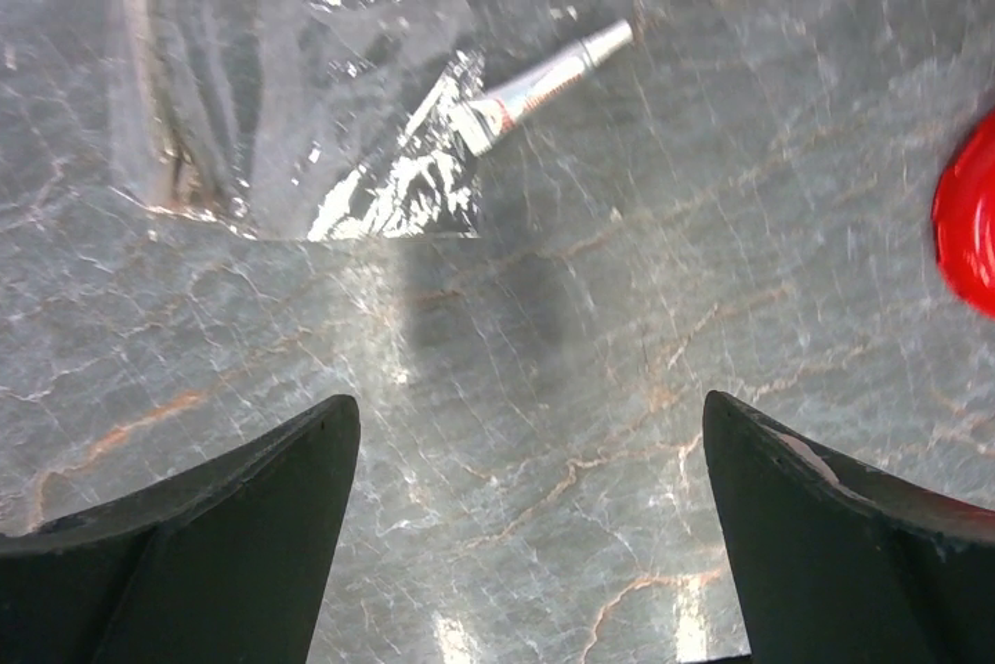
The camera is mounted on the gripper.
Input: How much more forward travel do the fingers need to be level with the small tan tube at x=549, y=76? [centimeters] Just the number.
Output: 12.4
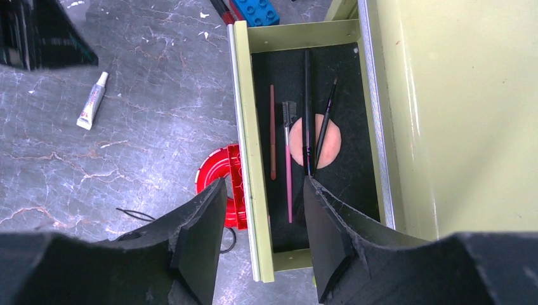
Input: How much more forward travel do the fingers need to be level with the white tube at x=92, y=101? [centimeters] Just the number.
Output: 17.0
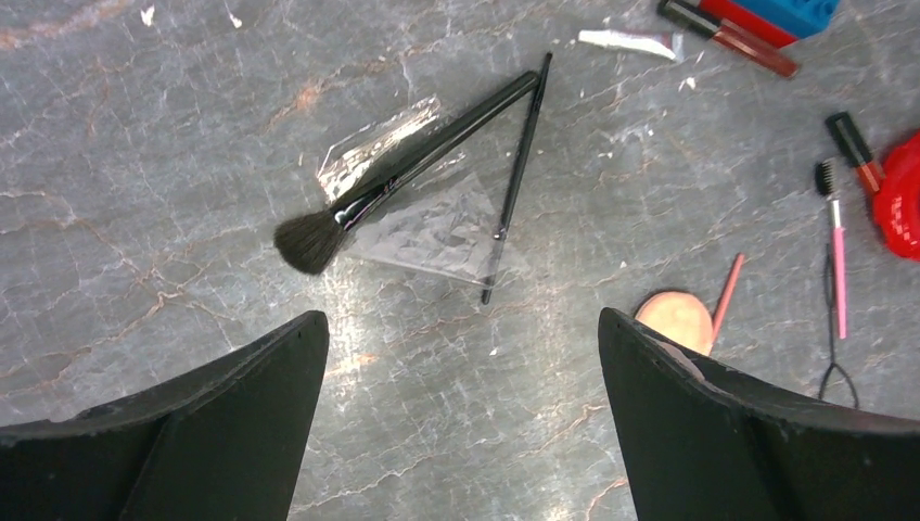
Input: How much more forward travel do the fingers need to be level with the thin brush at x=515, y=174? [centimeters] Just the number.
Output: 15.4
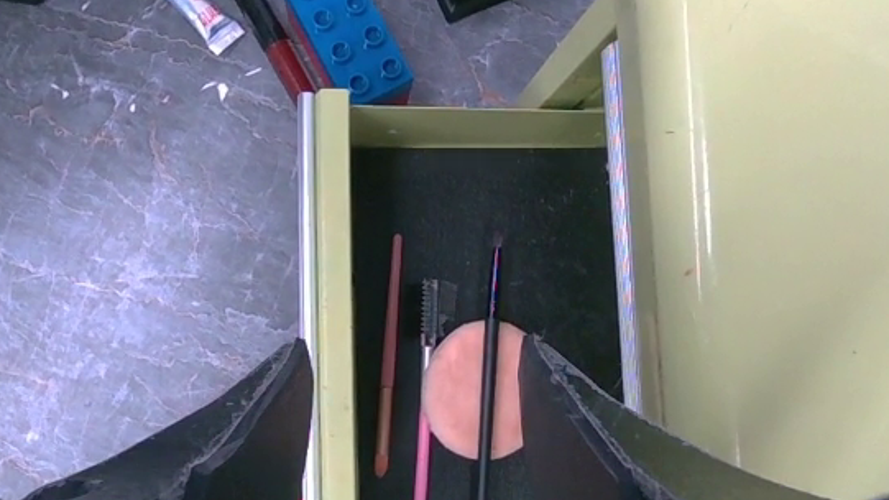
Input: How much more forward travel do the fingers need to be level with the thin black brush at x=485, y=439? [centimeters] Just the number.
Output: 5.6
